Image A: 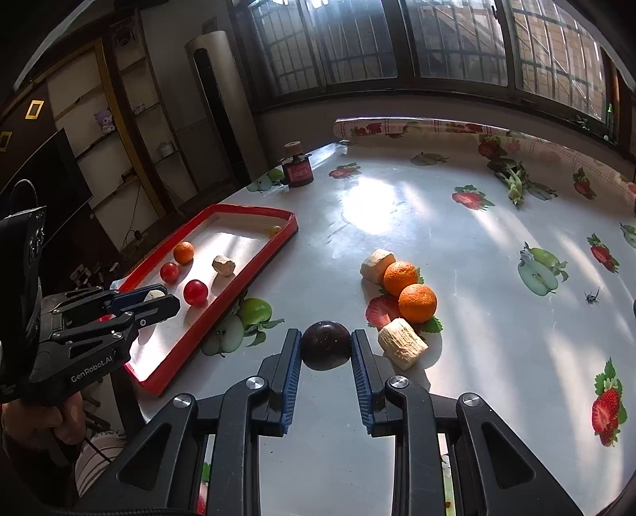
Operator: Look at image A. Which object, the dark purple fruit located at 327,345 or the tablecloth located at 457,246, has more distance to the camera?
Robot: The tablecloth
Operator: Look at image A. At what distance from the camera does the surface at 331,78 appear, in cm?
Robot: Approximately 138.3 cm
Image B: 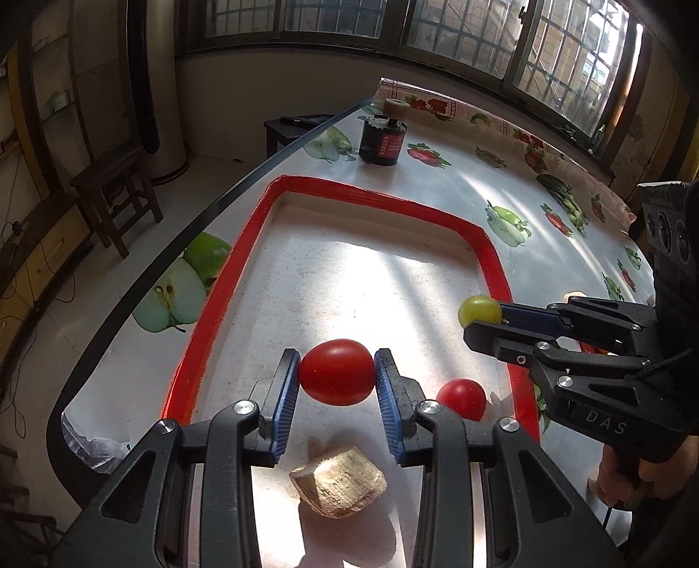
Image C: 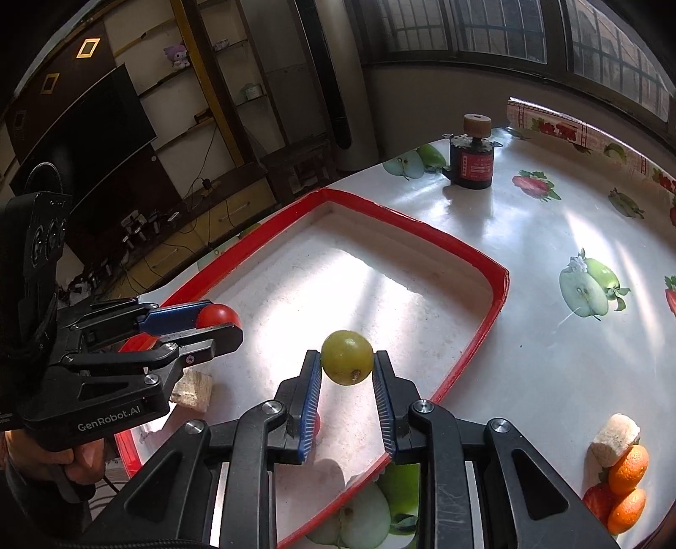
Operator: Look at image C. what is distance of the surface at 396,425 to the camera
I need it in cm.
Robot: Approximately 7.4 cm
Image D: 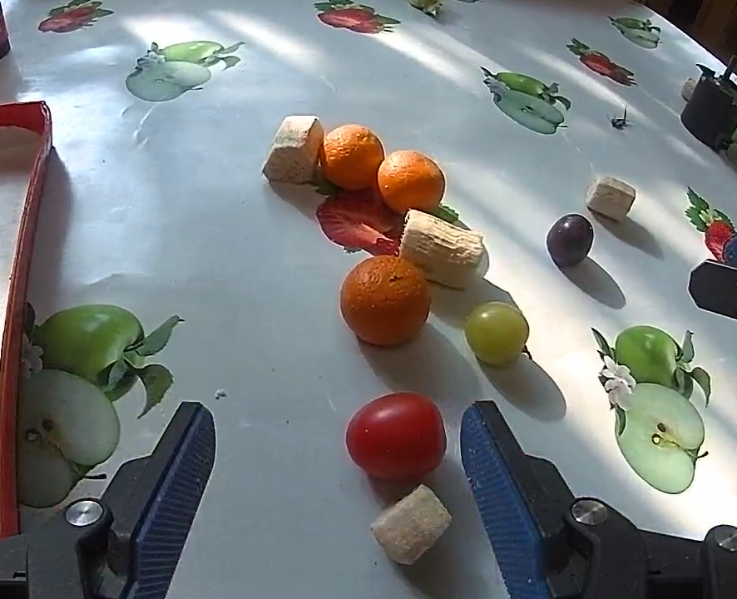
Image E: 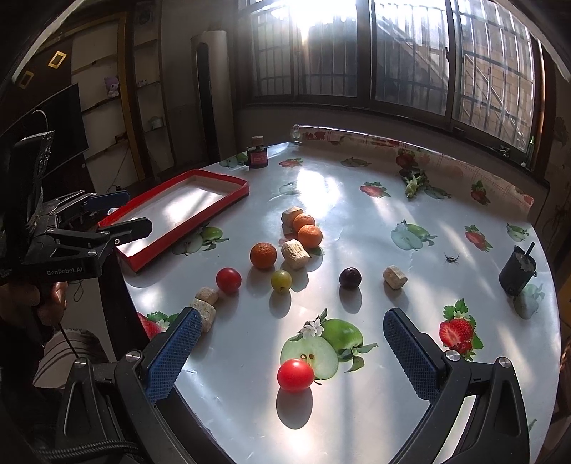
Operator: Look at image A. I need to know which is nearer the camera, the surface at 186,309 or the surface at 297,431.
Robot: The surface at 297,431
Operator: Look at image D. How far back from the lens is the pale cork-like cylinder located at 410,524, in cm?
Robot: Approximately 15.2 cm
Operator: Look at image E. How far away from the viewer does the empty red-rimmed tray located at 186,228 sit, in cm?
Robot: Approximately 33.8 cm
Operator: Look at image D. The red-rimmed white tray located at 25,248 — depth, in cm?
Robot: Approximately 18.7 cm
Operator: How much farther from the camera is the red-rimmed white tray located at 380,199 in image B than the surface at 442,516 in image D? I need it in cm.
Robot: 7.4 cm
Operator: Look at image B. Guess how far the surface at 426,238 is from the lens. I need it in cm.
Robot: Approximately 24.3 cm
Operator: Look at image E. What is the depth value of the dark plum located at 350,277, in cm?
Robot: Approximately 25.7 cm
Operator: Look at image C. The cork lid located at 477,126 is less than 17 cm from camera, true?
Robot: No
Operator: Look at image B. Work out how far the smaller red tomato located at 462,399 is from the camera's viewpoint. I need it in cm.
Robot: Approximately 12.7 cm
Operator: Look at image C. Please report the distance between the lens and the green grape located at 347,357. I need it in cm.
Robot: Approximately 11.3 cm
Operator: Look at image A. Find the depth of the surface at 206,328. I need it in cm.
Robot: Approximately 23.4 cm
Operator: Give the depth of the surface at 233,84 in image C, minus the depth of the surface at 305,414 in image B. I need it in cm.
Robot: 111.6 cm
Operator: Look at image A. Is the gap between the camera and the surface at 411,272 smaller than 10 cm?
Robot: No
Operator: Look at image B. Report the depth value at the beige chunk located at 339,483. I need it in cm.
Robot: Approximately 8.9 cm
